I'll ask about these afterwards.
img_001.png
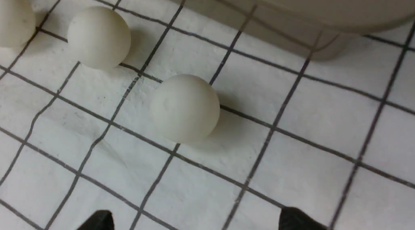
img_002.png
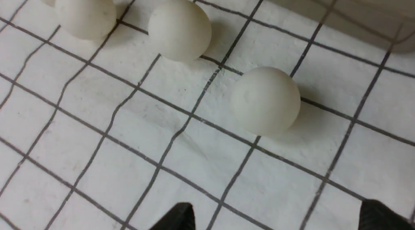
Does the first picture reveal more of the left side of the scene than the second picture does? no
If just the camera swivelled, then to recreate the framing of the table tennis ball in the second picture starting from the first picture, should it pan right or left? left
